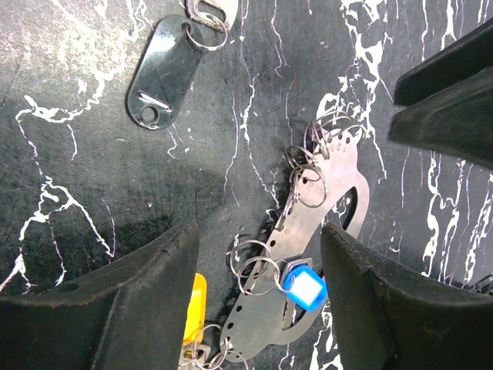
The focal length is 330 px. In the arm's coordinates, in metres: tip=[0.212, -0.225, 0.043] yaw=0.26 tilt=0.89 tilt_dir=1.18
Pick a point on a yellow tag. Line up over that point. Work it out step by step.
Yellow tag: at (196, 317)
Where the gripper would land: (224, 213)
Gap right in the image ≈ -0.020 m
Gap up in the image ≈ -0.051 m
Image right, in the arm's axes = (cos(yaw), sin(yaw)) = (cos(0.26), sin(0.26)) = (0.966, 0.257)
Image up, in the arm's axes = (-sin(yaw), cos(yaw)) = (-0.257, 0.966)
Move = gap right × image right + gap up × image up = -0.020 × (0.966, 0.257) + (-0.051) × (-0.257, 0.966) = (-0.006, -0.054) m
New position = tip + move = (0.212, -0.225) + (-0.006, -0.054) = (0.206, -0.279) m
Length of the move = √((-0.006)² + (-0.054)²) = 0.054 m
Lined up before the move (within 0.02 m)? 0.054 ≥ 0.02, so no
